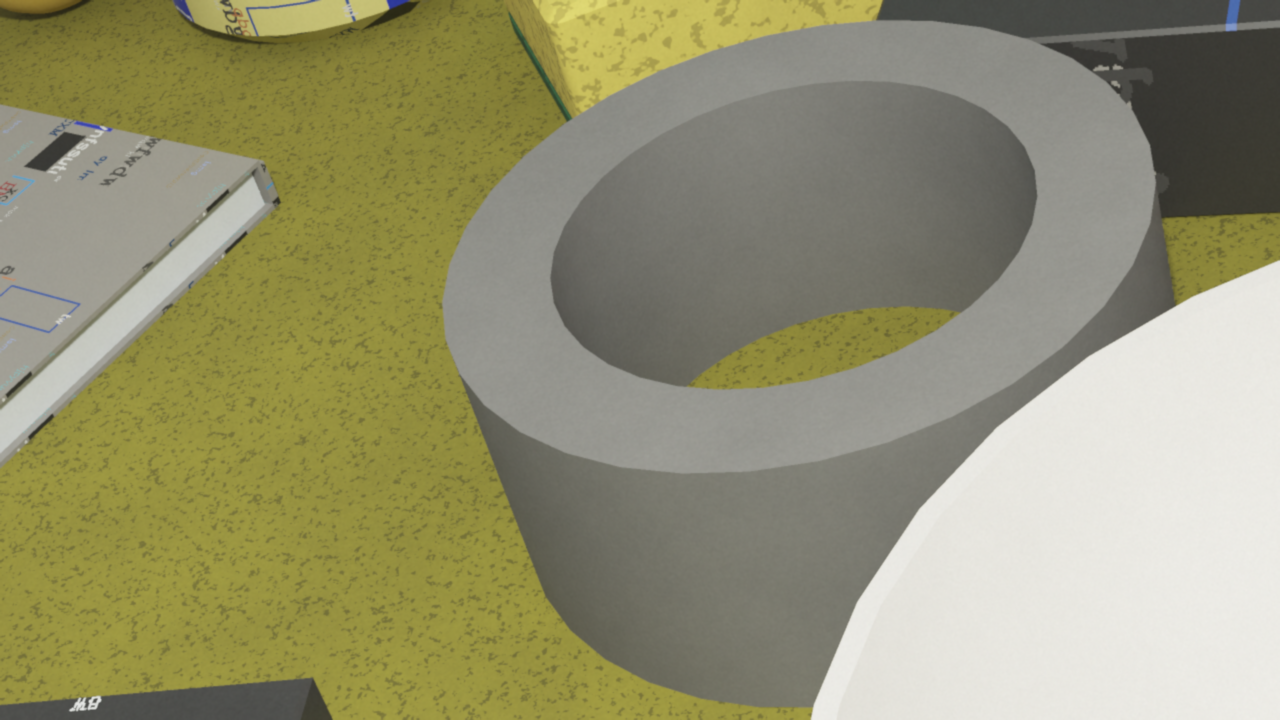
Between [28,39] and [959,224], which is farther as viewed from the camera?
[28,39]

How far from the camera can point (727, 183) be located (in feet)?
1.427

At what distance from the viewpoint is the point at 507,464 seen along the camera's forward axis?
38.8 cm

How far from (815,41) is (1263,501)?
5.04 inches

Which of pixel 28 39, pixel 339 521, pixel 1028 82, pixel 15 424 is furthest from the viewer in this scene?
pixel 28 39

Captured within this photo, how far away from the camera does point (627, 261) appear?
42.9 cm

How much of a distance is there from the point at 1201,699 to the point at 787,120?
0.440 ft

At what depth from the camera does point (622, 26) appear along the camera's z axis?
0.491m

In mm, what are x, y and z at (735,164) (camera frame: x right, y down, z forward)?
(16, -33, 433)

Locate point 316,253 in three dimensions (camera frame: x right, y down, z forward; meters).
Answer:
(-0.064, -0.021, 0.511)

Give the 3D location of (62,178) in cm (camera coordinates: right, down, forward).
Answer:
(-11.9, -3.8, 53.5)

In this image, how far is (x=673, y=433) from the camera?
0.365 meters

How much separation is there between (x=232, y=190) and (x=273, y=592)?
4.46 inches

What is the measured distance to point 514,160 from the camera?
1.702 feet

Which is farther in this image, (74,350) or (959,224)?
(74,350)

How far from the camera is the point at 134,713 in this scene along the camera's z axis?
34.7 cm

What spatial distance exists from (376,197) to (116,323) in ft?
0.191

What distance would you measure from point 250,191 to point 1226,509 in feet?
0.808

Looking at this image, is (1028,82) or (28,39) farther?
(28,39)

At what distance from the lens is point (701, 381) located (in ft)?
1.476

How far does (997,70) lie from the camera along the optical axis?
1.358ft

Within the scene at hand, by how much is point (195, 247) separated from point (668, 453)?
182 mm

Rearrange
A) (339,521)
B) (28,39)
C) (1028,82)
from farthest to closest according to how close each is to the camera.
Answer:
(28,39)
(339,521)
(1028,82)
